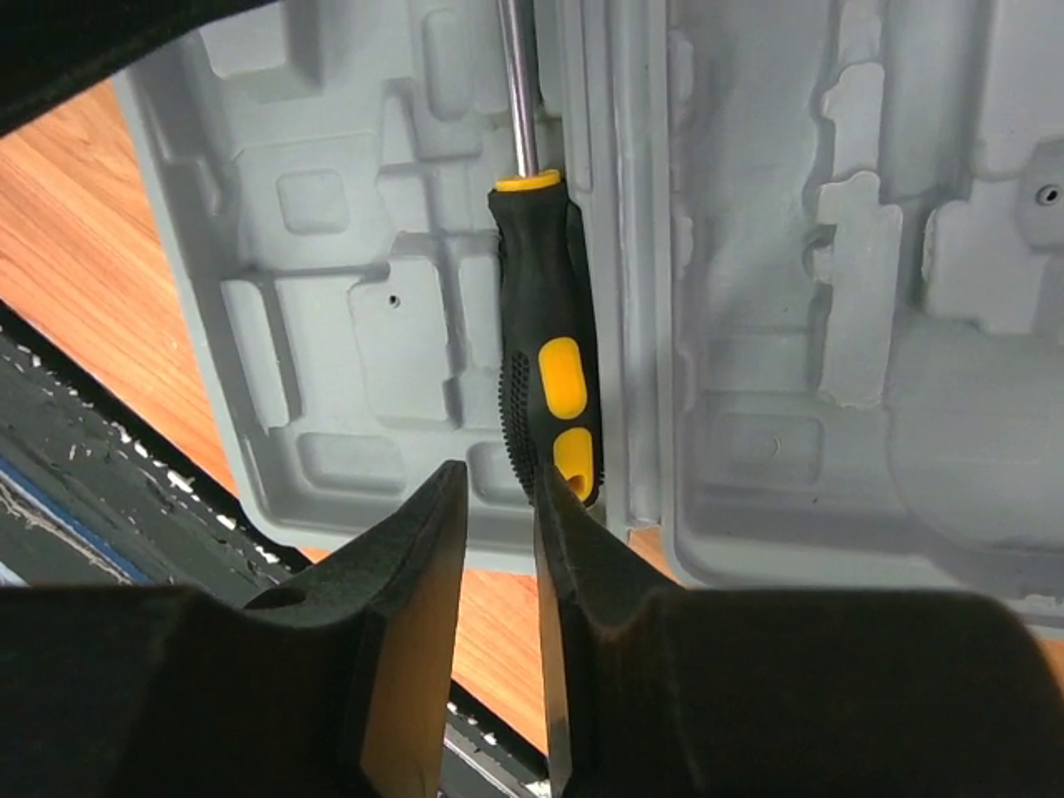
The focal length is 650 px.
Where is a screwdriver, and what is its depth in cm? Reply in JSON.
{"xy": [549, 381], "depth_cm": 14.6}
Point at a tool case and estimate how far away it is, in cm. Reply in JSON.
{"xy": [818, 183], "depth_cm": 13.1}
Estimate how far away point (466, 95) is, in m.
0.14
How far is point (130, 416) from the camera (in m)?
0.24
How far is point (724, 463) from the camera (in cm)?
16.3
